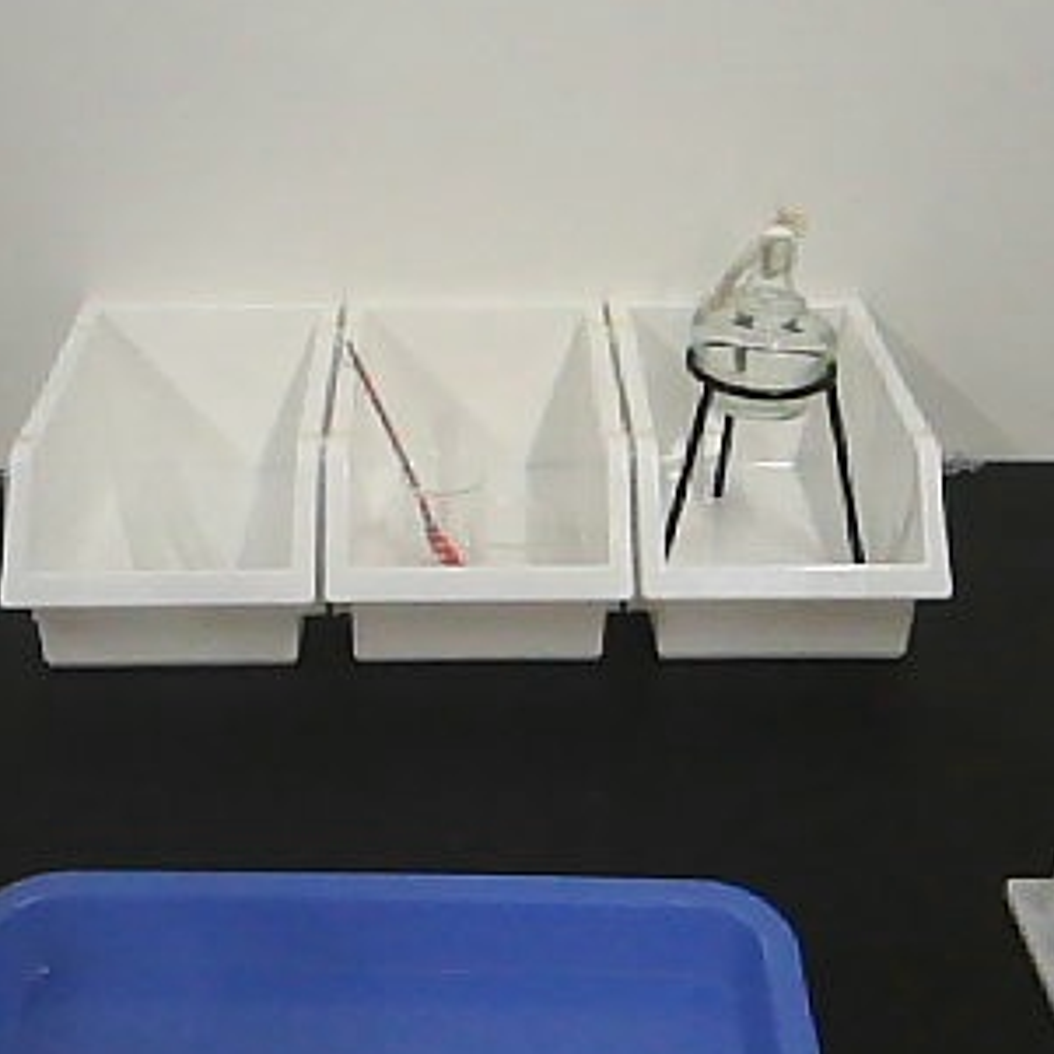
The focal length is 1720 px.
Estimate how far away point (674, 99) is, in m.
0.986
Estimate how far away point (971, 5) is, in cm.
96.8
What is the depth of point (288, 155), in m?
0.999
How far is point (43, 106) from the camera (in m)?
0.980
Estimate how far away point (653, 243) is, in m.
1.020
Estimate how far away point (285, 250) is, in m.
1.024
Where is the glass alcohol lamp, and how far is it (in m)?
(761, 348), 0.937 m
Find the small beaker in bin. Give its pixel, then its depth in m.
(411, 541), 0.987 m
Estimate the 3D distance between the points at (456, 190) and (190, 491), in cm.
24.2
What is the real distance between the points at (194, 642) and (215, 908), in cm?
19.8
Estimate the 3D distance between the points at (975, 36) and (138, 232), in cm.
49.5
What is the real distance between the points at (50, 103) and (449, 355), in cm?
27.3
